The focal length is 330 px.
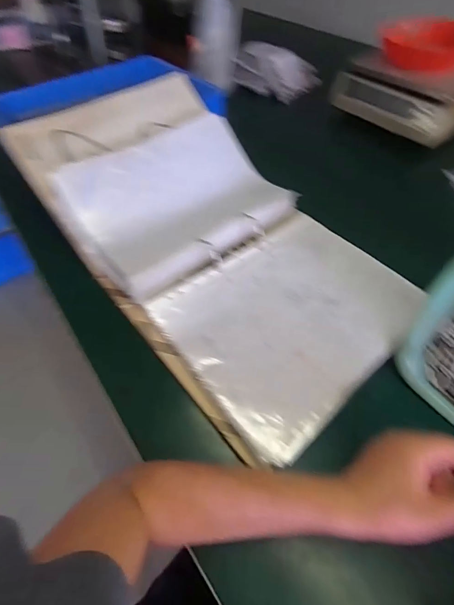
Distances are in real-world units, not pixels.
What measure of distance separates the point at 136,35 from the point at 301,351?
130.6 cm

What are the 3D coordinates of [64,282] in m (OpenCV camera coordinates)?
(-0.269, -0.034, 0.548)

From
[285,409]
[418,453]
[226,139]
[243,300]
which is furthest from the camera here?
[226,139]

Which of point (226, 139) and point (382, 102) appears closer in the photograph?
point (226, 139)

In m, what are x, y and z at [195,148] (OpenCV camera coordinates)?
(-0.051, -0.251, 0.524)

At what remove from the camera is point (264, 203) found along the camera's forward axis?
1.758ft

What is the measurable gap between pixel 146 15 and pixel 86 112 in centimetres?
102.2

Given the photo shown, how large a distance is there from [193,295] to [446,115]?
60.5cm

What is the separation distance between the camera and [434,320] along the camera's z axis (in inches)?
14.64

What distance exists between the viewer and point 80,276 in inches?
21.92

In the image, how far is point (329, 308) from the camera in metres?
0.441

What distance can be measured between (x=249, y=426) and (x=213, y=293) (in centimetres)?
17.9

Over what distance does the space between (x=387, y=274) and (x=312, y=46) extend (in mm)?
890

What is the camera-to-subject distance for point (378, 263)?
1.511ft

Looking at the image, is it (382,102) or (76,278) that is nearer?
(76,278)

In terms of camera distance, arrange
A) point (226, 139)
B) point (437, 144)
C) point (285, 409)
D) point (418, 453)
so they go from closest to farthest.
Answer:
1. point (418, 453)
2. point (285, 409)
3. point (226, 139)
4. point (437, 144)

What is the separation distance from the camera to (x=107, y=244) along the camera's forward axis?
0.495 m

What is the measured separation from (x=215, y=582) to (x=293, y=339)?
25.0 cm

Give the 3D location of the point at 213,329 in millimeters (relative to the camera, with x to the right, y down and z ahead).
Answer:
(-18, 34, 427)

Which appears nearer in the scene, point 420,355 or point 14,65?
point 420,355

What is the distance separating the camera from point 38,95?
0.619 m

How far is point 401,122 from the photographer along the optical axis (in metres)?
0.677

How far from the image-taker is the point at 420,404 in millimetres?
381
